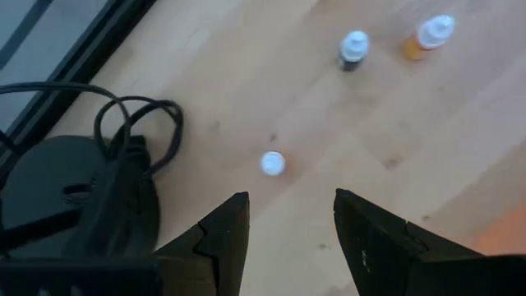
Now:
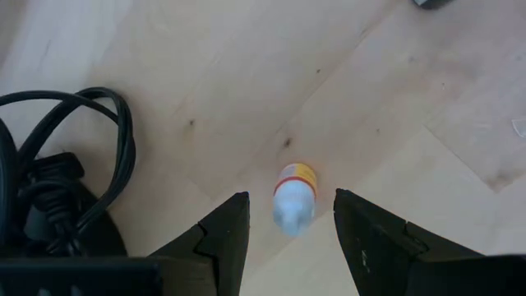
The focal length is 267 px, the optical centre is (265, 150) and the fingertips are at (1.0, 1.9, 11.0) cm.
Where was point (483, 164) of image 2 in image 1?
[381, 153]
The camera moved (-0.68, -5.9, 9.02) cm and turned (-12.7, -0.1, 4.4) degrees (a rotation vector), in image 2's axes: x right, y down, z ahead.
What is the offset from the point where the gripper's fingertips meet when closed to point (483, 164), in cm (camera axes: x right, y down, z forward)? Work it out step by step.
In image 1: (381, 153)
Lens distortion: small
Corrected for the turn = (381, 153) rotated by (12.7, 0.1, -4.4) degrees = (382, 84)
Disparity in x = 382 - 483 = -101 px
Pixels from centre = 382 - 265 = 117 px
Depth = (focal length * move right - pixels from centre * move ahead) / disparity = (267 * (-0.68) - 117 * 9.02) / (-101) = (-181.56 - 1055.34) / (-101) = -1236.9 / (-101) = 12.2 cm
Right of the camera ~ 10.1 cm
Down from the camera ~ 0.6 cm
From the fingertips = (right, down, depth) - fingertips = (10.1, 0.6, 12.2) - (1.0, 1.9, 11.0) = (9.1, -1.3, 1.2) cm
Between the fingers? no
